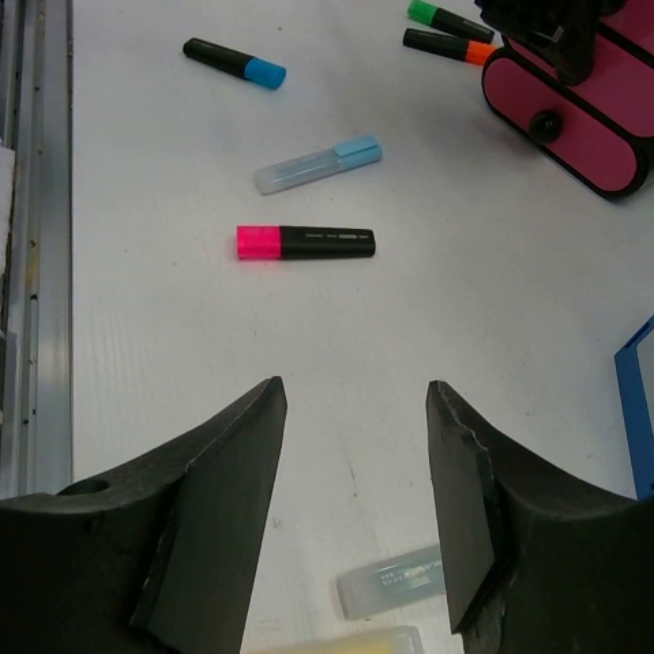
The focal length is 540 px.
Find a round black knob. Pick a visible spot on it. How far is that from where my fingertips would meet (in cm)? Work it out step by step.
Where the fingertips would meet: pixel (353, 394), depth ~ 14.9 cm
Round black knob: pixel (544, 130), depth ~ 48.4 cm
Ahead = object depth - fingertip depth = 48.4 - 14.9 = 33.5 cm
Right of the fingertips ~ 15.9 cm
Down from the fingertips ~ -20.3 cm
Distance = sqrt(ahead**2 + right**2 + down**2) = sqrt(33.5**2 + 15.9**2 + (-20.3)**2) = 42.3 cm
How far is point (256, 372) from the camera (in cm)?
35.3
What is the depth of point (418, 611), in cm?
28.8
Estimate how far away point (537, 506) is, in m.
0.066
